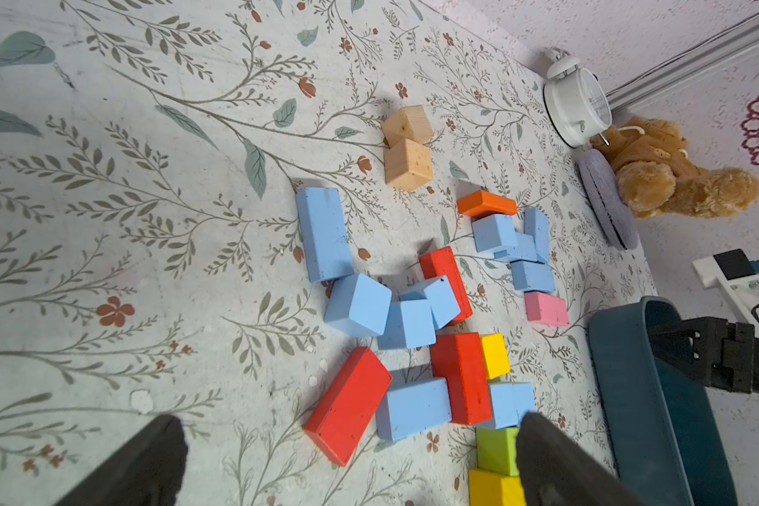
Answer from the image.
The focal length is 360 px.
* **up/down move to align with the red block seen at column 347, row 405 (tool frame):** 4 in down
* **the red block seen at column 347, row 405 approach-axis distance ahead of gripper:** 3 in
